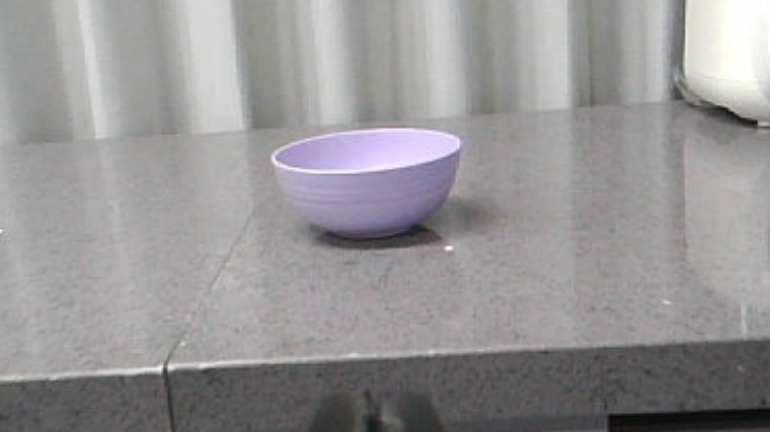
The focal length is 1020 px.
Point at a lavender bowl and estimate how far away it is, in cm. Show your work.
Position in the image: (361, 182)
Edge pixels: (280, 182), (452, 182)
Apparent size = 452 - 280 = 172 px
Physical size ~ 11.5 cm
Distance from the camera = focal length * physical size / apparent size = 1020 * 11.5 / 172 = 68.2 cm
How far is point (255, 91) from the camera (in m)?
1.146
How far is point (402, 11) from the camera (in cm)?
112.4
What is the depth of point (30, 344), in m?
0.564
